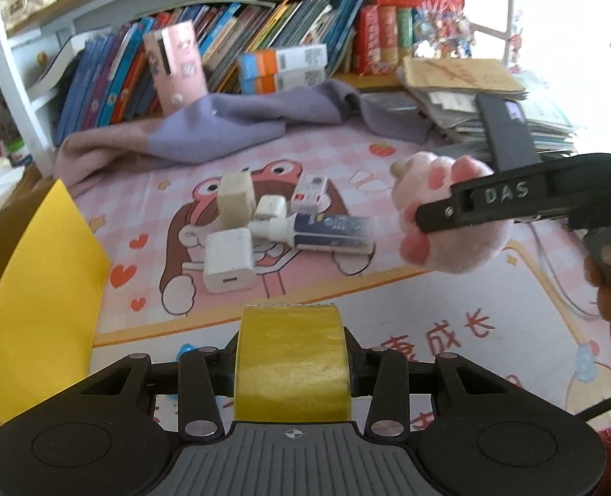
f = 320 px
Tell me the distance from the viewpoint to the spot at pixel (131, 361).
0.083 meters

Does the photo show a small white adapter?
Yes

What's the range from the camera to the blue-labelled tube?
0.273 meters

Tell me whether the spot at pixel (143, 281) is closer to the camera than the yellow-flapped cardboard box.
No

